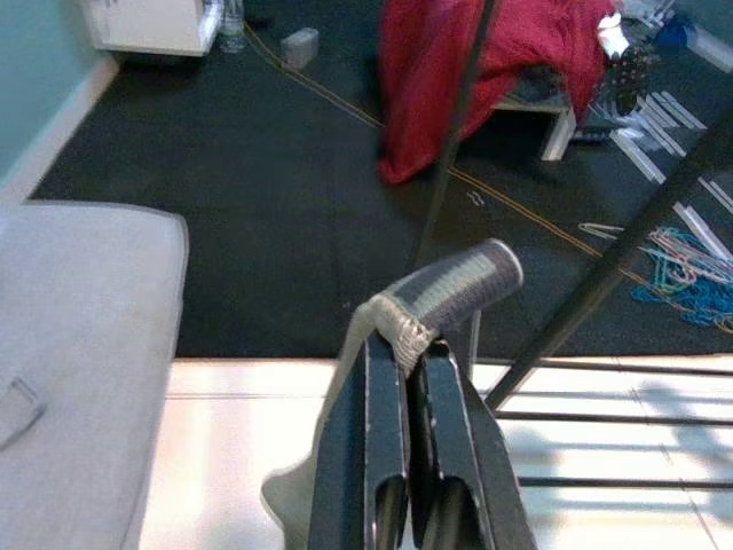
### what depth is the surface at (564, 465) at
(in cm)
84.9 cm

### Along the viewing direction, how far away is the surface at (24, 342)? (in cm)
52.1 cm

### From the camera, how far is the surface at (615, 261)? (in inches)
12.1 in

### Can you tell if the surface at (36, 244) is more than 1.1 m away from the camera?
no

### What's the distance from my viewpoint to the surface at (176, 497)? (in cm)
73.8 cm

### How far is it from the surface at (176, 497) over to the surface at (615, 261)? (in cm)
74.0 cm

